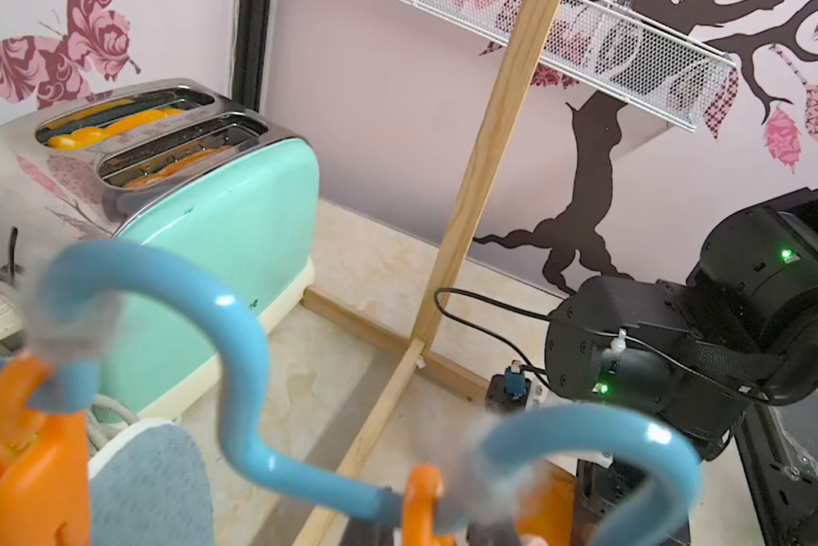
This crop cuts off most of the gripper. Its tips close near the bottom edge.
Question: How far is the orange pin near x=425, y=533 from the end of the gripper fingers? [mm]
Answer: 18 mm

